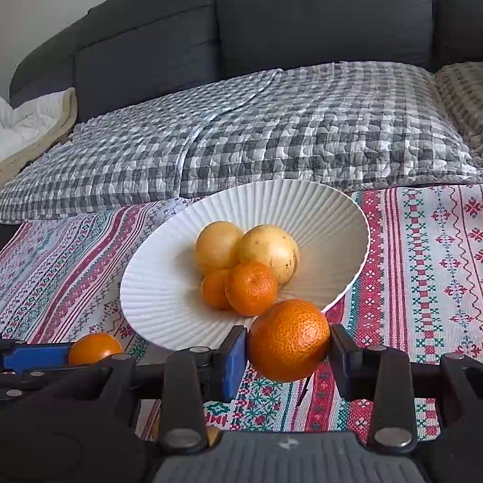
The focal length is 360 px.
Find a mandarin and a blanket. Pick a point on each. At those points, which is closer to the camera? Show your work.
Mandarin: at (288, 341), depth ≈ 12.5 cm
Blanket: at (3, 146), depth ≈ 89.6 cm
Comparison: 12.5 < 89.6
Answer: mandarin
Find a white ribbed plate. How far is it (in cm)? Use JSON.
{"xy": [163, 306], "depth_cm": 27.3}
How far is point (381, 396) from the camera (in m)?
0.072
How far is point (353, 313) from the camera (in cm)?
25.8
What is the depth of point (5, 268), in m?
0.456
